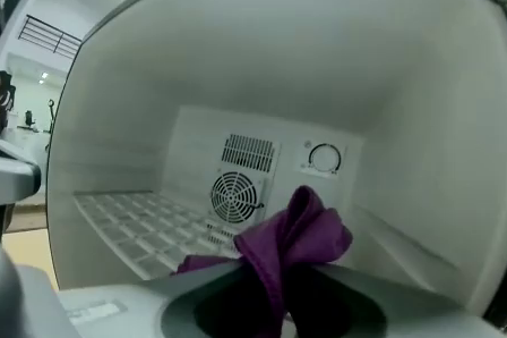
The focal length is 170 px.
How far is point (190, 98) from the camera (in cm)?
25.4
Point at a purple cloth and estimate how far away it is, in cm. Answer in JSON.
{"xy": [306, 233], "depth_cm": 9.6}
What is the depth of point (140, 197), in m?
0.24
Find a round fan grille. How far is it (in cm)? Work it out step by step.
Position in the image: (235, 202)
Edges: (234, 171), (234, 222)
Size in the image = 222 - 171 = 51 px
Actual size ≈ 8.0 cm
Distance from the camera = focal length * actual size / size in the image = 170 * 8.0 / 51 = 26.7 cm
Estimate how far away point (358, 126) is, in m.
0.20
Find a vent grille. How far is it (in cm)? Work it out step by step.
Position in the image: (248, 152)
Edges: (245, 167), (252, 137)
Size in the image = sqrt((252 - 245)^2 + (167 - 137)^2) = 31 px
Actual size ≈ 4.8 cm
Distance from the camera = focal length * actual size / size in the image = 170 * 4.8 / 31 = 26.3 cm
